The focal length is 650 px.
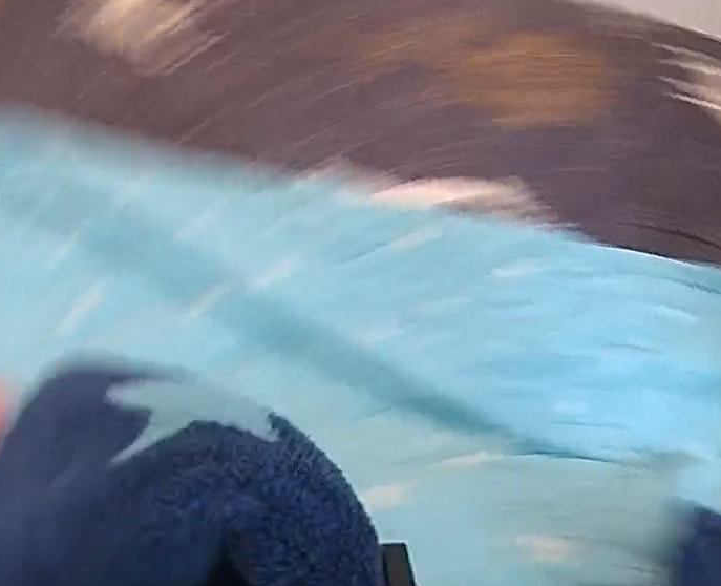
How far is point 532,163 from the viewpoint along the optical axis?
2.679 feet

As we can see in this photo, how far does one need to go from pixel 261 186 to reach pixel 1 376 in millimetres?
350

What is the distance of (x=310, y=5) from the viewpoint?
90.8cm

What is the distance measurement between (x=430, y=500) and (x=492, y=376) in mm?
248

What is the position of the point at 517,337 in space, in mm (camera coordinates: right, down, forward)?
(153, 41, 616)

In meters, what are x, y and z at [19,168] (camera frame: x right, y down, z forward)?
(-0.405, -0.165, 0.695)

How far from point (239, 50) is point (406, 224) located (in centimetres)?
38.6

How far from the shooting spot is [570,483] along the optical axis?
398mm

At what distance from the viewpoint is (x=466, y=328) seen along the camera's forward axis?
612 mm

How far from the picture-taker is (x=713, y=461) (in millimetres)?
565

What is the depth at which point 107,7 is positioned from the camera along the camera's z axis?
875 millimetres

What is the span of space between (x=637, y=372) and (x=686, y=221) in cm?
30.7

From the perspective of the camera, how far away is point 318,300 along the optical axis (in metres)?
0.598

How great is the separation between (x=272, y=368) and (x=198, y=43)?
54.8cm

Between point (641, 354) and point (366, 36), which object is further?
point (366, 36)

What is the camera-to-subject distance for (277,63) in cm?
85.1

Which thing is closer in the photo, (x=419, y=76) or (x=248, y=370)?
(x=248, y=370)

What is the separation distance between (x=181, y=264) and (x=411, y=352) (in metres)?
0.236

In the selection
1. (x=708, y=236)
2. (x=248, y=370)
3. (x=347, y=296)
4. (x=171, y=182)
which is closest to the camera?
(x=248, y=370)

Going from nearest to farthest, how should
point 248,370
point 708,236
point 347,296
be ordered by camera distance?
point 248,370
point 347,296
point 708,236

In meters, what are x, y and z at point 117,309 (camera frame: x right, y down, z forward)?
(-0.224, 0.010, 0.568)

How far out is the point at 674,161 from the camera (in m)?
0.853

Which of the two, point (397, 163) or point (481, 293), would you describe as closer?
point (481, 293)
